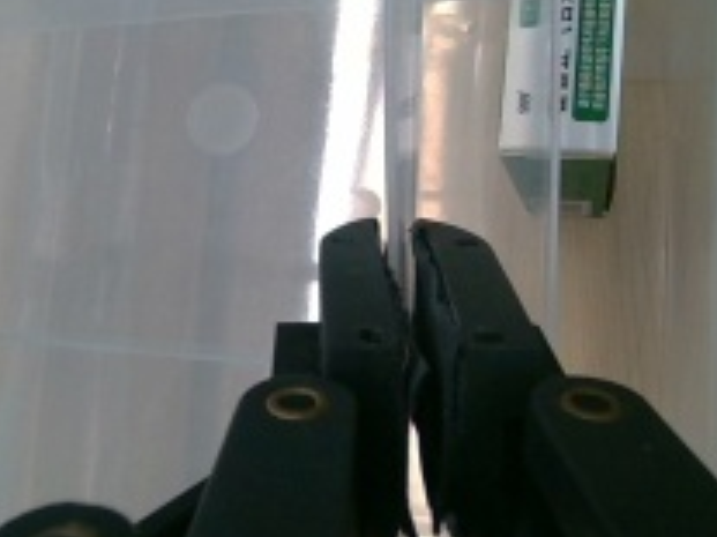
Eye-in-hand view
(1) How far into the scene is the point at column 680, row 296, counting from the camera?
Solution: Approximately 26.1 centimeters.
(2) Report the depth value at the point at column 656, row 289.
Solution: Approximately 26.3 centimeters.
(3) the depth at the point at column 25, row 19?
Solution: Approximately 23.4 centimeters.
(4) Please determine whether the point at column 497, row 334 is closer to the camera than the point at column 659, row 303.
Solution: Yes.
